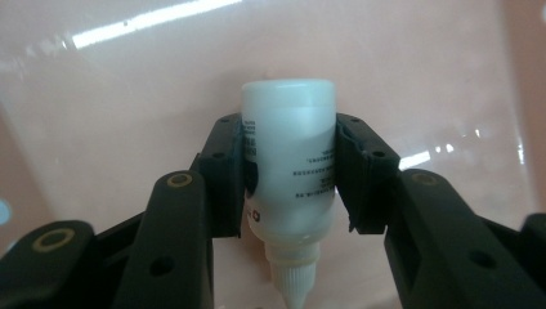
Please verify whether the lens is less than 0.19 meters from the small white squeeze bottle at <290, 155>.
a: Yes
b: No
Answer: a
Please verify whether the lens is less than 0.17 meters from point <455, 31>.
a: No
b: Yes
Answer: b
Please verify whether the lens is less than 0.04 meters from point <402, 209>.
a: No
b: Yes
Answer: a
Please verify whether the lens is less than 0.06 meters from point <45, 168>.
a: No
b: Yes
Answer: a
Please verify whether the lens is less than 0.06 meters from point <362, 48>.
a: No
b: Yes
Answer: a
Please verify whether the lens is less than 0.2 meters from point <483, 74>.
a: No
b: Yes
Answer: b
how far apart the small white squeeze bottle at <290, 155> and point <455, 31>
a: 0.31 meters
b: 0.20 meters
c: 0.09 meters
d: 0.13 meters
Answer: c
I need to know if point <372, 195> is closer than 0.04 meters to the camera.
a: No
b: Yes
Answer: a
